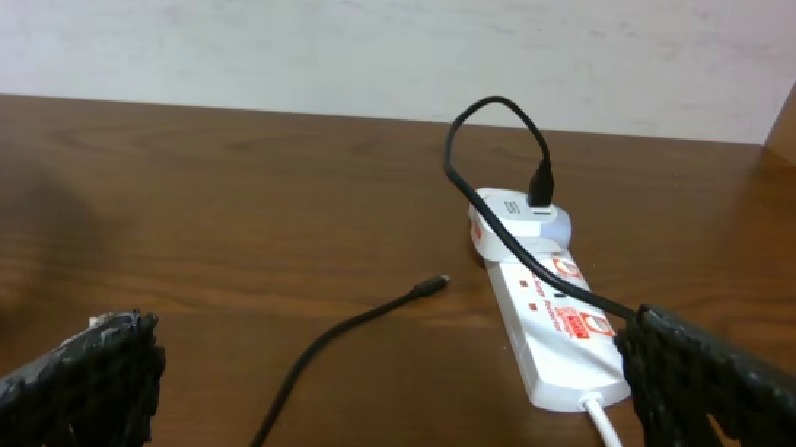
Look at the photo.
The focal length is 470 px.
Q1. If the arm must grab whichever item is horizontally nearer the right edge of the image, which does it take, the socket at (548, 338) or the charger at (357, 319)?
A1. the socket

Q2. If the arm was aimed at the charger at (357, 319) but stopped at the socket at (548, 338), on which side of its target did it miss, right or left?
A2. right

